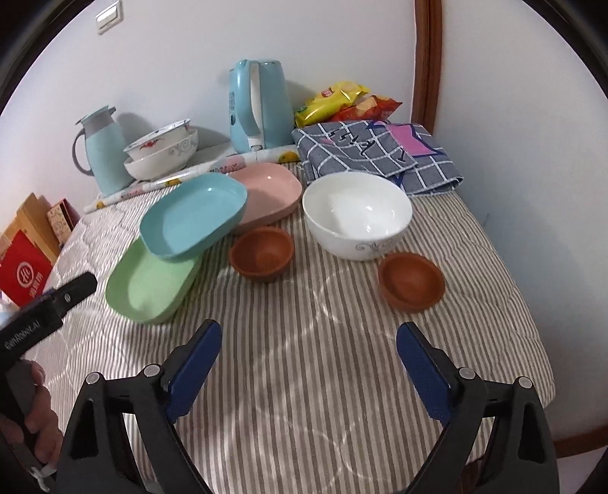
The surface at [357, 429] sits 6 in from the camera.
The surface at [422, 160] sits 14 in from the camera.
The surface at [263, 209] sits 13 in from the camera.
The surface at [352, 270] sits 10 in from the camera.
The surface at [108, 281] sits 9 in from the camera.
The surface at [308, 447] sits 6 in from the camera.
